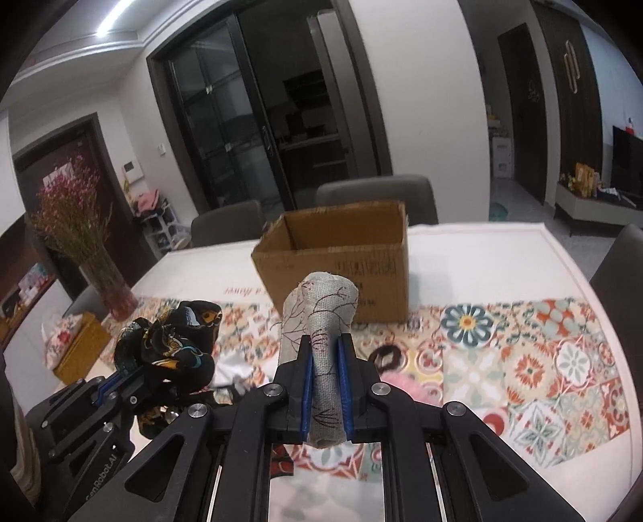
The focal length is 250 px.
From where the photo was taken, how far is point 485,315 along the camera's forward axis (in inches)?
13.54

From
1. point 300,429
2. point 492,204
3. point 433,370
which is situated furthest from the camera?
point 492,204

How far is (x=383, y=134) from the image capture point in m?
1.173

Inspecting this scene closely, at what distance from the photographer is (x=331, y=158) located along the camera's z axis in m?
3.150

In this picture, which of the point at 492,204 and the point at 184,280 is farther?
the point at 492,204

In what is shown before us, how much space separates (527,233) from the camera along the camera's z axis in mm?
477

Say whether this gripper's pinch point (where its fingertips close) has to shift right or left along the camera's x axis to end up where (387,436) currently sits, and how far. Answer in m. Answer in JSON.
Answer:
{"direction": "right", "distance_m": 0.017}

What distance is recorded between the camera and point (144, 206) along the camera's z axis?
1649 mm

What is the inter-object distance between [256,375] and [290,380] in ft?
1.059

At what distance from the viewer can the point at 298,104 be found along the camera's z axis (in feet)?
9.614

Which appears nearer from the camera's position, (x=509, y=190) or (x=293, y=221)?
(x=293, y=221)

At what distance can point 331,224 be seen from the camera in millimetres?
459

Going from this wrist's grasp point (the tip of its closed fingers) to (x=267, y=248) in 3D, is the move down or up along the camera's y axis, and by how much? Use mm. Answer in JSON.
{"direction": "up", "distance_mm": 85}

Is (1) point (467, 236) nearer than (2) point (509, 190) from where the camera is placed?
Yes

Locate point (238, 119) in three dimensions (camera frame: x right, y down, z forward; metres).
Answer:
(-0.598, -1.086, 1.379)

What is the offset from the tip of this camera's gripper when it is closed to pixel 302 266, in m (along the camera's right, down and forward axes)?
(-0.033, -0.051, 0.223)

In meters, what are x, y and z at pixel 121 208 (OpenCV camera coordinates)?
(-1.803, -0.602, 1.571)

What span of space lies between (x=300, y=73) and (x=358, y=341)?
3643 millimetres

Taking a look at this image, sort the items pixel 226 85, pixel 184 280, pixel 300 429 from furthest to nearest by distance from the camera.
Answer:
1. pixel 226 85
2. pixel 184 280
3. pixel 300 429

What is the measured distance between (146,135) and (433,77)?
7.090 ft

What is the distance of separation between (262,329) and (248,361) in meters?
0.075

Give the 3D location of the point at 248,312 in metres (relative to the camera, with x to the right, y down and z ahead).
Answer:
(-0.164, 0.075, 0.505)

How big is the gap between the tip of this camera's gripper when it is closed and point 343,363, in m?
0.038

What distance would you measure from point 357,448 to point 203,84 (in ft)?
6.830

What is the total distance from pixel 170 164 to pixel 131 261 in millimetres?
925

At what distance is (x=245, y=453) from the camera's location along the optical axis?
0.159 feet

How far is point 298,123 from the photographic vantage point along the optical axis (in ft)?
10.377
